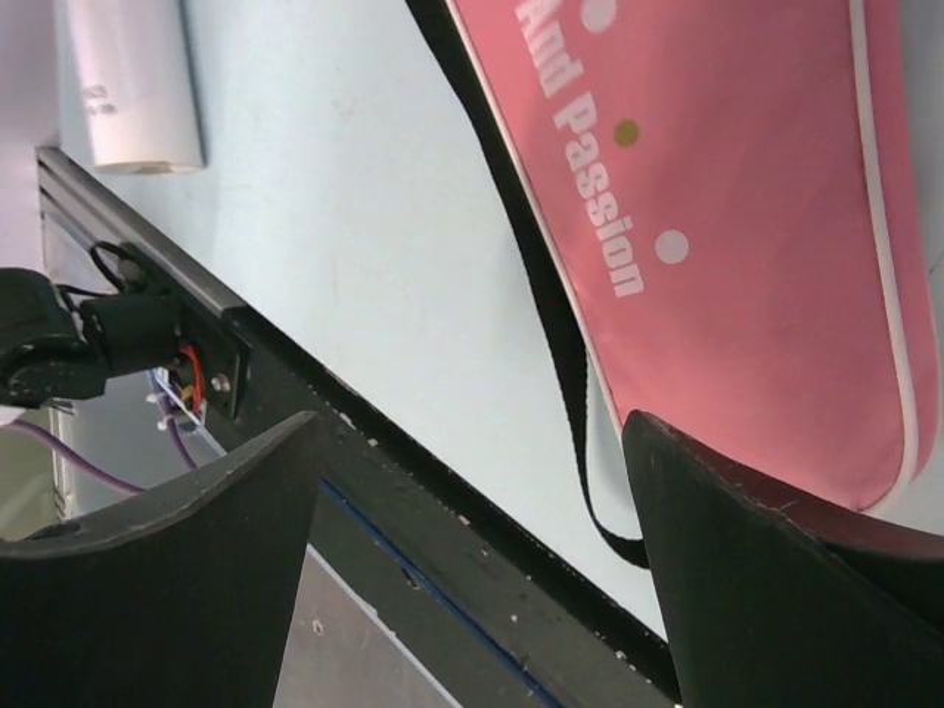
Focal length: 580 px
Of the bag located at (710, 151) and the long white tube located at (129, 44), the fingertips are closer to the bag.
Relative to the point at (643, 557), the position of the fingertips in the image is higher.
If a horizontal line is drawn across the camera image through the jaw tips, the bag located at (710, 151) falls above it.
